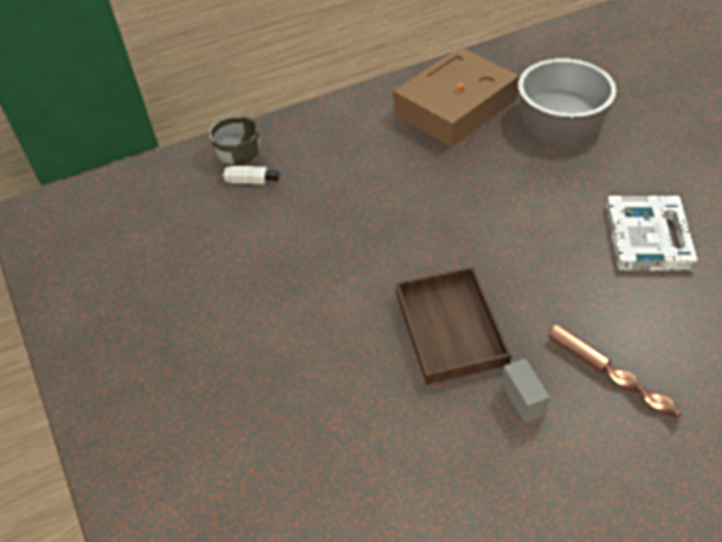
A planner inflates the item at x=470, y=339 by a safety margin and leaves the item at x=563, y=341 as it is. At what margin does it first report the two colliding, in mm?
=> 36 millimetres
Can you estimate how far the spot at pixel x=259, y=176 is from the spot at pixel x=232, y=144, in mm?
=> 61 millimetres
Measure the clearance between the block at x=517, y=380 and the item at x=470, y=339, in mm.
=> 13 millimetres
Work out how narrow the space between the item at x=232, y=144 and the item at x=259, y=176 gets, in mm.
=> 12 millimetres
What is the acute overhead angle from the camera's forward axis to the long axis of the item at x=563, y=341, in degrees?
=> 39°
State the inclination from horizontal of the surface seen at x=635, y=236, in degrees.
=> 0°
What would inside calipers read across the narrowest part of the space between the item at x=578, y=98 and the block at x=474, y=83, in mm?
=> 9 millimetres
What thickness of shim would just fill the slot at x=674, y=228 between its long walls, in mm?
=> 12 millimetres
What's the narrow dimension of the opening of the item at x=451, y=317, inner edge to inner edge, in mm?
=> 63 millimetres
